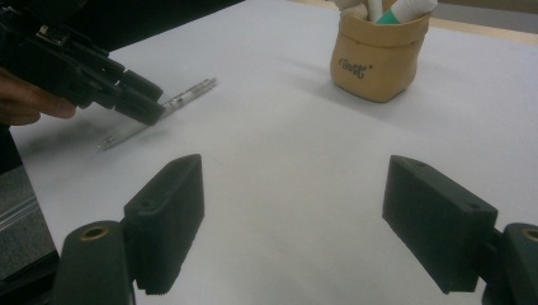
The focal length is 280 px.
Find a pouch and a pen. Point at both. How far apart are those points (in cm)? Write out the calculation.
Pouch: pixel (374, 60), depth ≈ 24.7 cm
Pen: pixel (183, 101), depth ≈ 30.6 cm
Gap in the image plane ≈ 19.2 cm
Depth gap = 30.6 - 24.7 = 5.9 cm
Distance = √(gap in the image plane² + depth gap²) = √(19.2² + 5.9²) = 20.1 cm
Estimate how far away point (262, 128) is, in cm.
26.6
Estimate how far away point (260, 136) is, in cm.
25.8
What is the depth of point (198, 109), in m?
0.300
